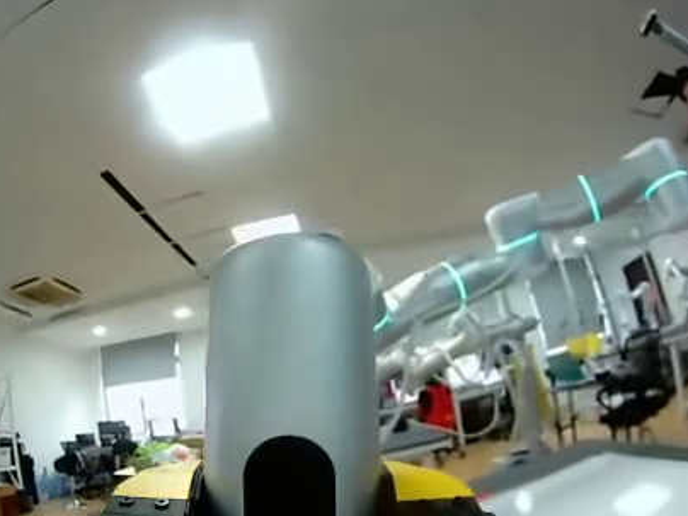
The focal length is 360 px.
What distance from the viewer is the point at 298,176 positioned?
272.5 centimetres

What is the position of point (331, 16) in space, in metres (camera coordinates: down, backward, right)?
(-1.246, -1.544, -0.021)

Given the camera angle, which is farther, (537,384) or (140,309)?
(140,309)

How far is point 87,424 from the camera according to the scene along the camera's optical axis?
3.972 meters

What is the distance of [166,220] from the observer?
2731 millimetres

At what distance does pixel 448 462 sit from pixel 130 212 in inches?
159.54

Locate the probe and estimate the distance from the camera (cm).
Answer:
(292, 470), 6.7 cm

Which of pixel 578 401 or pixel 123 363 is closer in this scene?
pixel 578 401

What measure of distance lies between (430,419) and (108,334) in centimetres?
462.7

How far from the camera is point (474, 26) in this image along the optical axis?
1689mm

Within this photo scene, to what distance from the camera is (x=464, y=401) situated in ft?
13.632

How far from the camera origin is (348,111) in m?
2.224

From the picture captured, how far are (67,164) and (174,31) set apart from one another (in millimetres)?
1157

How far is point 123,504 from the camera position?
0.058 metres

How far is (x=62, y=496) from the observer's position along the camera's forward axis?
2.896 metres

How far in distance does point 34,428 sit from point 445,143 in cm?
576.0

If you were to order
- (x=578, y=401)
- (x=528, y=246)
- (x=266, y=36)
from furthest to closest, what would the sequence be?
(x=578, y=401), (x=266, y=36), (x=528, y=246)

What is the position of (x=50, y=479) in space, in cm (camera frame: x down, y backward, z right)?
(281.5, -287.8, -385.3)
